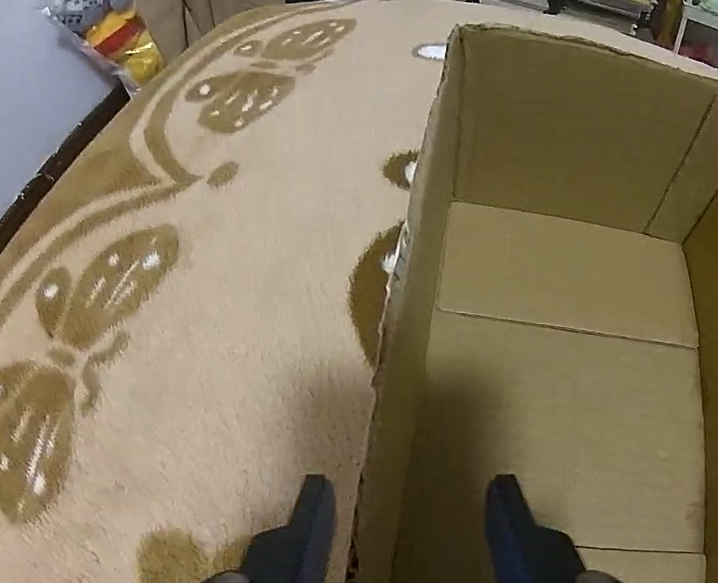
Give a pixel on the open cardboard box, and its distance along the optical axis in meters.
(581, 351), 0.213 m

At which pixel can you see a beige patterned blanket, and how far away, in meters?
(174, 400), 0.228 m

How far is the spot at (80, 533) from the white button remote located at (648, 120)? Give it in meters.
Not in this picture.

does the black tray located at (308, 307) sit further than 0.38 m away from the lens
Not in the image.

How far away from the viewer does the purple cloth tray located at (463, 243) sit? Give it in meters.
Not in view.

